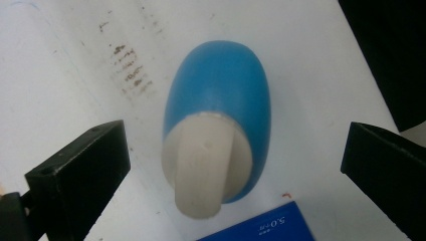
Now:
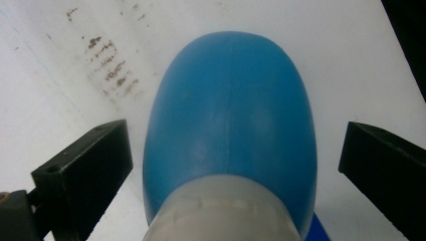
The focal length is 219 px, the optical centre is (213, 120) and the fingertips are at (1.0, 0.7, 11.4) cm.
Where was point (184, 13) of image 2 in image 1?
[193, 30]
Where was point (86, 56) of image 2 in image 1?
[111, 60]
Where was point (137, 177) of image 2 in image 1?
[144, 166]
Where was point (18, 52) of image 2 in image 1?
[56, 55]
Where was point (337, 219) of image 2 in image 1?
[317, 212]
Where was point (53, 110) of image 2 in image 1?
[78, 104]
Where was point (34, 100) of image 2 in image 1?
[63, 95]
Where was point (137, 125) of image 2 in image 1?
[149, 119]
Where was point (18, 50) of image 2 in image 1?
[56, 53]
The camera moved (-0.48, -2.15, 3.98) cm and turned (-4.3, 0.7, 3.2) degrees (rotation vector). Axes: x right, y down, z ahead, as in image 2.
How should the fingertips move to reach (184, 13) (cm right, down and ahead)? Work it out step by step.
Match in image 1: (193, 30)
Lens distortion: small
Without the rotation = (193, 30) rotated by (4.3, -0.7, -3.2) degrees = (184, 11)
Shift in y = 11 - 13 = -2 px, too small to triangulate
Depth ≈ 20.0 cm
Right of the camera = (x - centre x) * depth / focal length = (184 - 213) * 20.0 / 219 = -2.6 cm
Down from the camera = (y - centre y) * depth / focal length = (13 - 120) * 20.0 / 219 = -9.8 cm
Offset = (right, down, depth) - fingertips = (-2.6, -9.8, 20.0) - (1.0, 0.7, 11.4) = (-3.6, -10.5, 8.6) cm
Is that point where the fingertips would close? no
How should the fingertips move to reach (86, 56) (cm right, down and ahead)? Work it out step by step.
Match in image 1: (111, 60)
Lens distortion: small
Without the rotation = (111, 60) rotated by (4.3, -0.7, -3.2) degrees = (102, 48)
Shift in x = 102 - 86 = 16 px
Pixels from centre = 102 - 213 = -111 px
Depth = (focal length * move right - pixels from centre * move ahead) / shift = (219 * (-0.48) - (-111) * 3.98) / 16 = (-105.12 - (-441.78)) / 16 = 336.66 / 16 = 21.0 cm
Right of the camera = (x - centre x) * depth / focal length = (86 - 213) * 21.0 / 219 = -12.2 cm
Down from the camera = (y - centre y) * depth / focal length = (56 - 120) * 21.0 / 219 = -6.1 cm
Offset = (right, down, depth) - fingertips = (-12.2, -6.1, 21.0) - (1.0, 0.7, 11.4) = (-13.2, -6.8, 9.6) cm
Is that point where the fingertips would close? no
